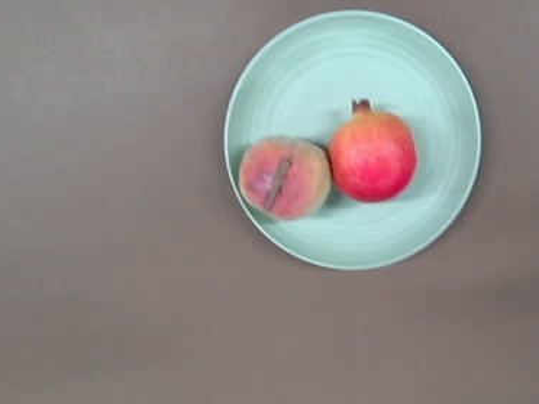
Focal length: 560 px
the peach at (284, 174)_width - 7.2 cm
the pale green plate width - 22.6 cm
